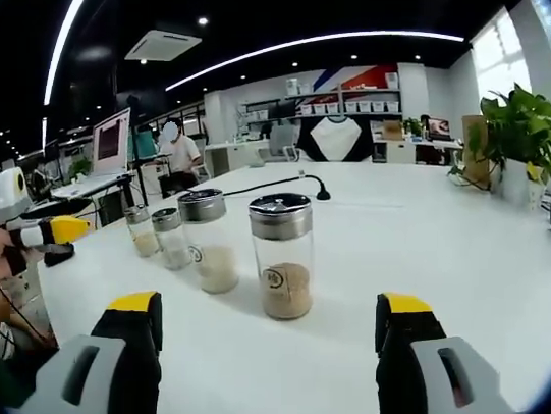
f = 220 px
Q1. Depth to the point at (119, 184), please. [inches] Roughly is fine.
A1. 24 inches

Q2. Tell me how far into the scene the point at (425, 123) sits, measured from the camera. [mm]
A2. 2365 millimeters

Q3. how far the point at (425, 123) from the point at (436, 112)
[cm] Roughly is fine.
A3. 199 centimeters

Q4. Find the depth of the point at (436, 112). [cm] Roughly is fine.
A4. 343 centimeters

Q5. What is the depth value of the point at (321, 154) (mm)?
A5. 1245 millimeters

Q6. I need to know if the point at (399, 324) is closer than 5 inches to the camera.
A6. yes

